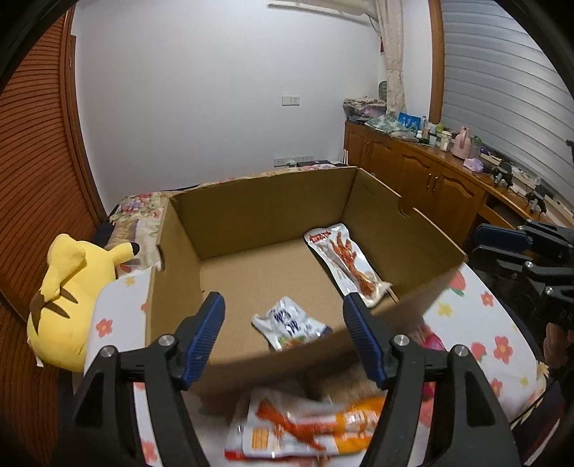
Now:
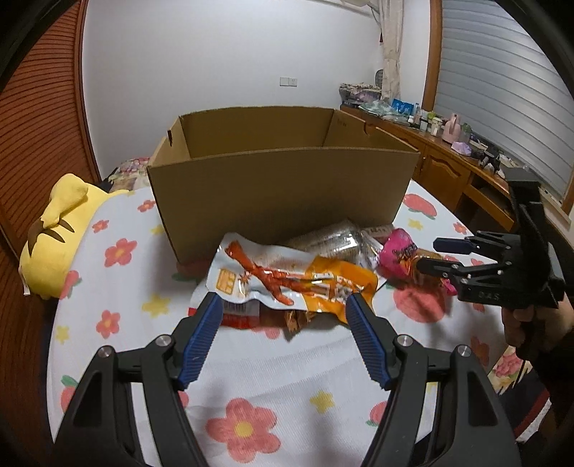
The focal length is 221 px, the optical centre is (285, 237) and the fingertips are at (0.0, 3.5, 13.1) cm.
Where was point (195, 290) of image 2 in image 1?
[227, 436]
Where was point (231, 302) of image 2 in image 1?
[267, 454]
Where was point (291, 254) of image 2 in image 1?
[322, 407]
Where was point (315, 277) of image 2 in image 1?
[346, 423]
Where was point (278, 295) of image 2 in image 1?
[311, 443]
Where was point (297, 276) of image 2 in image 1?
[329, 425]
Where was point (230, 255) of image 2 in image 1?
[262, 417]
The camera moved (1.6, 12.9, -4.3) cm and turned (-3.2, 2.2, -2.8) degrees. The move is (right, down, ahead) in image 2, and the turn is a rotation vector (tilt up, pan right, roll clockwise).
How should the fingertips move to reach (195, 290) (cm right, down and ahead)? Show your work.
In image 1: (227, 436)
Lens distortion: too large to triangulate
Depth ≈ 19.1 cm
Right of the camera ≈ -8.5 cm
Down from the camera ≈ 5.0 cm
From the fingertips = (right, down, depth) - fingertips = (-8.5, 5.0, 19.1) - (0.0, 3.5, 13.1) = (-8.5, 1.5, 6.0) cm
Is that point where the fingertips would close? no
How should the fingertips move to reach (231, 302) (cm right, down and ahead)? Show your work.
In image 1: (267, 454)
Lens distortion: too large to triangulate
Depth ≈ 17.4 cm
Right of the camera ≈ -4.6 cm
Down from the camera ≈ 5.4 cm
From the fingertips = (right, down, depth) - fingertips = (-4.6, 5.4, 17.4) - (0.0, 3.5, 13.1) = (-4.6, 1.9, 4.3) cm
Is that point where the fingertips would close? no
